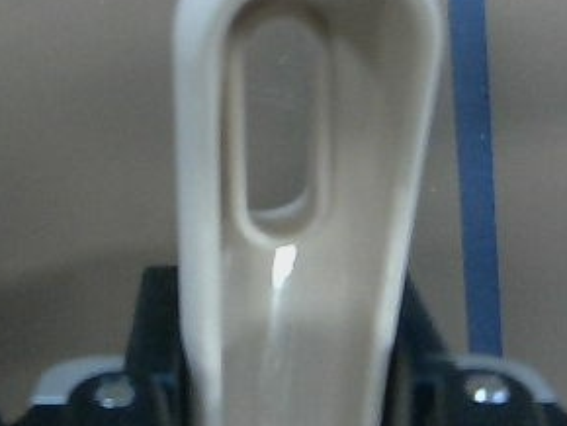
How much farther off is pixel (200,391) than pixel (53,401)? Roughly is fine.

Depth difference is 2 cm.

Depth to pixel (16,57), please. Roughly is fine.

Looks like 20 cm.

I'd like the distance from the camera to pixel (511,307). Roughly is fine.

Somewhere near 25 cm.

